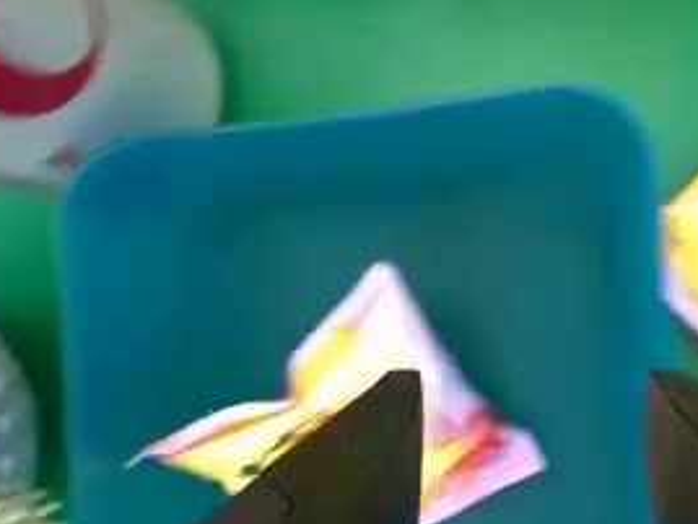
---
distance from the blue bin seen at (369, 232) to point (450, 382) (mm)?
53 millimeters
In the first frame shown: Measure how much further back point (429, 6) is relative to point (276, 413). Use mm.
45 millimeters
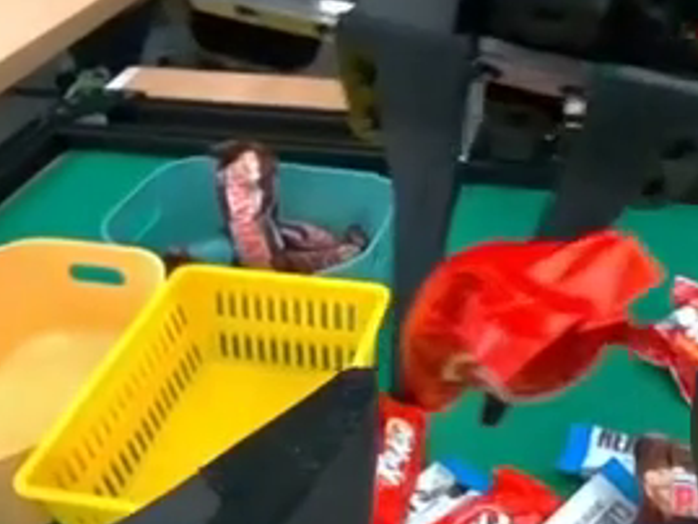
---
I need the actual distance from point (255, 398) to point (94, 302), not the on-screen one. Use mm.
110 millimeters
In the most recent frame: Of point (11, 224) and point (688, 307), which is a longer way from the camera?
point (11, 224)
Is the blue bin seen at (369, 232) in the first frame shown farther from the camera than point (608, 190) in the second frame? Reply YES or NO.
YES
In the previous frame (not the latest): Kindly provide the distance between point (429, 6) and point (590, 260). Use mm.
84 millimeters
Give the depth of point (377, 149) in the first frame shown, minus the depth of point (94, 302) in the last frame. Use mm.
-283 millimeters
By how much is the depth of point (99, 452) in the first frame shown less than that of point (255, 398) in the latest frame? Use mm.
247 millimeters
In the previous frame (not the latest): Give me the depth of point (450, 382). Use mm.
200 millimeters
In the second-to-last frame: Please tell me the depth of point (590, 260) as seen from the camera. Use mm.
218 millimeters
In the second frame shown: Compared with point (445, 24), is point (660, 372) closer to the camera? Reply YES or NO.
NO
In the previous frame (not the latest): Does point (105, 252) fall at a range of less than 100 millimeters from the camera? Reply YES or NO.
NO
